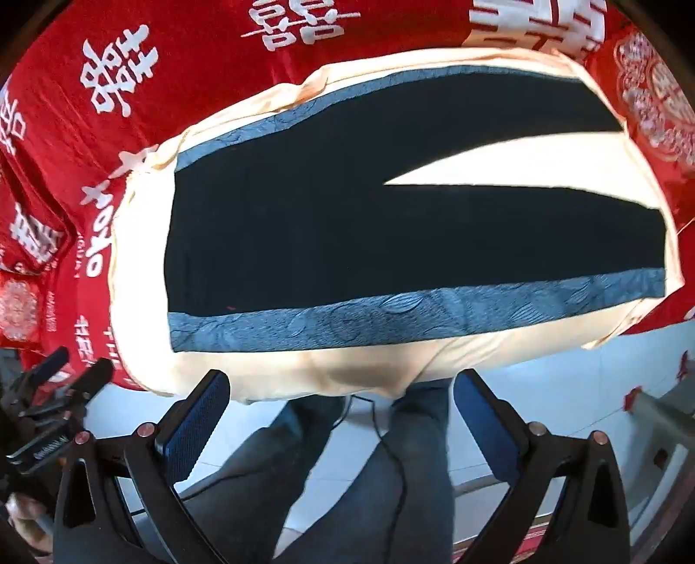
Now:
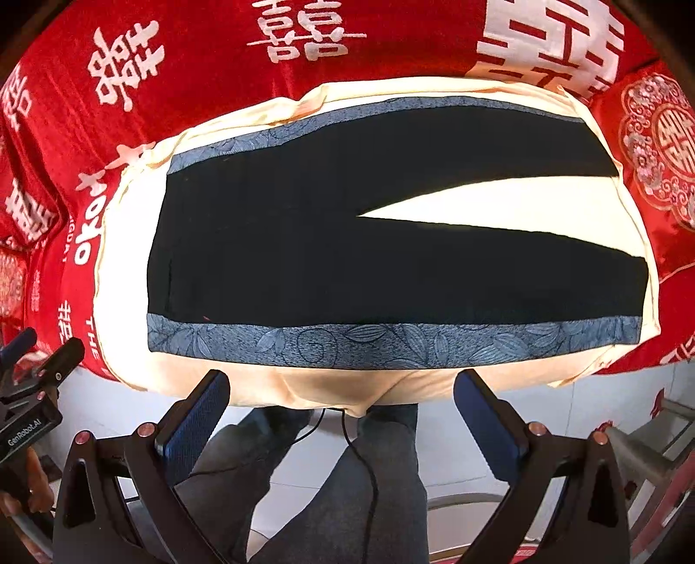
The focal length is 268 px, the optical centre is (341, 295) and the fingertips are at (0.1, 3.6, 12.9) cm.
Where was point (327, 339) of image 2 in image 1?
[362, 313]
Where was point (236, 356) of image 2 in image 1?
[265, 344]
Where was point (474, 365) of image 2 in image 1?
[514, 327]
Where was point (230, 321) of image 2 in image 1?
[257, 308]
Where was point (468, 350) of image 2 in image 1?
[507, 311]
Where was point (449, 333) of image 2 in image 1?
[486, 295]
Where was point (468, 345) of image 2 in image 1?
[506, 306]
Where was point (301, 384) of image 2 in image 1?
[336, 367]
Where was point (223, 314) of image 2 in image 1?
[248, 301]
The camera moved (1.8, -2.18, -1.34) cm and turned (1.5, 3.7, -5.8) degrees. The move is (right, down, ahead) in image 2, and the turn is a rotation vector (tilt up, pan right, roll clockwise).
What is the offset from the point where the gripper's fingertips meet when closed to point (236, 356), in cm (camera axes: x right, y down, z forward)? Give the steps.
Match in image 1: (265, 344)
Lens distortion: too large to triangulate
Depth ≈ 34.1 cm
Right of the camera ≈ -14.5 cm
Down from the camera ≈ 8.3 cm
Offset = (right, down, depth) - fingertips = (-14.5, 8.3, 34.1) - (0.1, 3.6, 12.9) = (-14.6, 4.7, 21.2) cm
Would the fingertips close on that exact spot? no
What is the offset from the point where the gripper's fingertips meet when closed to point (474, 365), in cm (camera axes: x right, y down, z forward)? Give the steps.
Match in image 1: (514, 327)
Lens distortion: too large to triangulate
Depth ≈ 29.4 cm
Right of the camera ≈ 16.5 cm
Down from the camera ≈ 8.7 cm
Offset = (right, down, depth) - fingertips = (16.5, 8.7, 29.4) - (0.1, 3.6, 12.9) = (16.4, 5.1, 16.5) cm
Would the fingertips close on that exact spot? no
